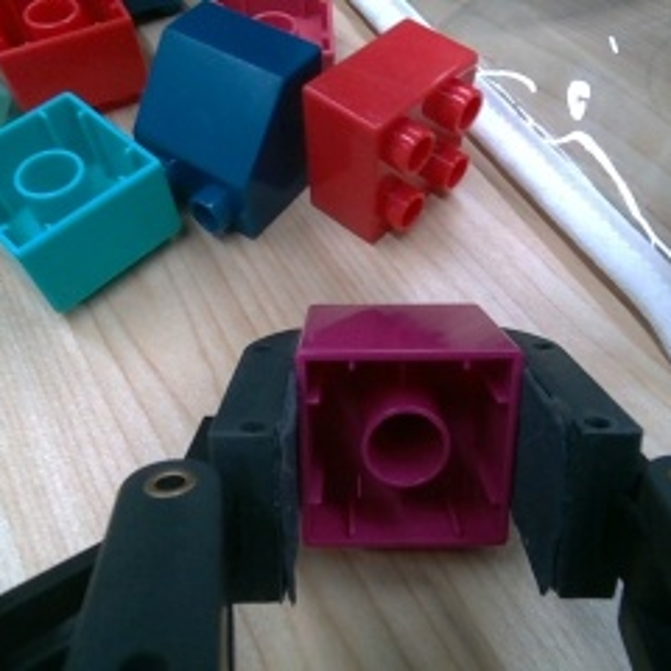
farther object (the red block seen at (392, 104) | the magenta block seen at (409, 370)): The red block
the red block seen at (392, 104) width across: 44 mm
